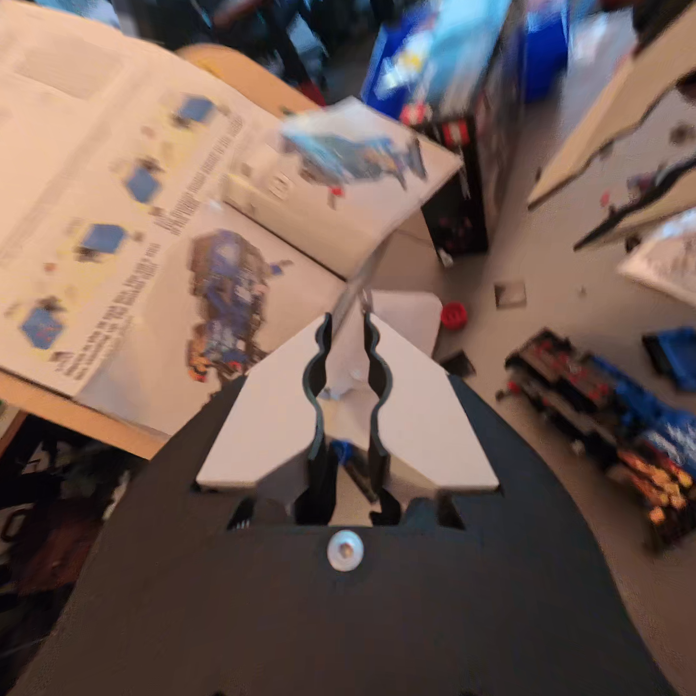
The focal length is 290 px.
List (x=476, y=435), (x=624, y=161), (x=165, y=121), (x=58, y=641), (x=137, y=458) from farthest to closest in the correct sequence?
(x=137, y=458)
(x=624, y=161)
(x=165, y=121)
(x=476, y=435)
(x=58, y=641)

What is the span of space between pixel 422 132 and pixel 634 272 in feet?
0.87

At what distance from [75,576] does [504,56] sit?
98.84 inches

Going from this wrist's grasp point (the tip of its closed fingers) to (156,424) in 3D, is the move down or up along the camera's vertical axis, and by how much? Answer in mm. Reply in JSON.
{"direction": "down", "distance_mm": 72}

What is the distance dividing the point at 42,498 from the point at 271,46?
3408mm

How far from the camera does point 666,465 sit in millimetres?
202

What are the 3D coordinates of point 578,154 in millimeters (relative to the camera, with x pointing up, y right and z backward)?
(97, 115, -146)

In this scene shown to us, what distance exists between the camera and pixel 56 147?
0.758 ft

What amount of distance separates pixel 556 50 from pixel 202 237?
53.2 centimetres

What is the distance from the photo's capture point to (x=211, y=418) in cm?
7.9

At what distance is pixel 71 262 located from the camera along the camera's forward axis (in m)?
0.22

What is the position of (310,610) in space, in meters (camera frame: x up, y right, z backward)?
(-0.038, -0.005, -0.043)

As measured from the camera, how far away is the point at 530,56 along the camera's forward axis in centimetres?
40.1

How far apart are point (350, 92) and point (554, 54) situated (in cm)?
239.7

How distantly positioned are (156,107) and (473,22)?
312mm

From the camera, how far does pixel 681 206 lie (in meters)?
0.14

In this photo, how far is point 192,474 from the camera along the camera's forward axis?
2.56 inches

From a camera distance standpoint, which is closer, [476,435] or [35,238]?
[476,435]

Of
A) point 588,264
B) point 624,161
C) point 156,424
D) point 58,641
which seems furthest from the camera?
point 624,161

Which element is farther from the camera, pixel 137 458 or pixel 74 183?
pixel 137 458

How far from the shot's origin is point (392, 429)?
76mm

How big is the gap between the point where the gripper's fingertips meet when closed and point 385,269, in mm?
342

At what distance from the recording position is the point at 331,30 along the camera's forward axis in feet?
8.12

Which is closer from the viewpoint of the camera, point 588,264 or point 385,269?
point 588,264

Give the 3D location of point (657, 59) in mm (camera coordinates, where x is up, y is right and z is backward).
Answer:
(120, 129, -122)

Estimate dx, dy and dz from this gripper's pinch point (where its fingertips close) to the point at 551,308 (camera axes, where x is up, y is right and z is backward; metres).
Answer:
(0.030, 0.232, -0.180)

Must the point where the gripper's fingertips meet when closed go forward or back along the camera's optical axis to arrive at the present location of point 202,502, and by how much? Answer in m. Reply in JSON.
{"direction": "back", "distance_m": 0.092}
